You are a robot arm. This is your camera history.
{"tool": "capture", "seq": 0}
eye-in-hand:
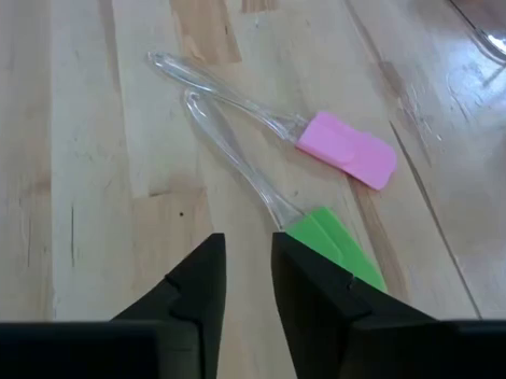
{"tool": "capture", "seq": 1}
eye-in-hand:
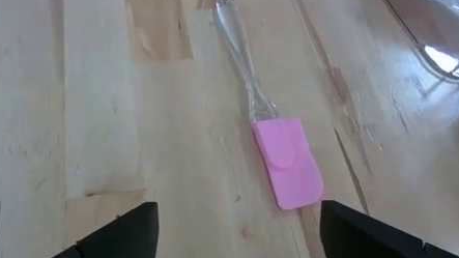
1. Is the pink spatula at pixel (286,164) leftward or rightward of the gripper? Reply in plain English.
Looks like right.
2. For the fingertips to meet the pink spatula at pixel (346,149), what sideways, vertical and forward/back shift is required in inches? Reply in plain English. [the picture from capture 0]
Should be 2.6 in to the right, 0.1 in up and 4.8 in forward.
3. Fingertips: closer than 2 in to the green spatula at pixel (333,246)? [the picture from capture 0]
No
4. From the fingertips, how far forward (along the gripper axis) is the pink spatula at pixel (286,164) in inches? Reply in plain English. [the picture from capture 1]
4.0 in in the pointing direction.
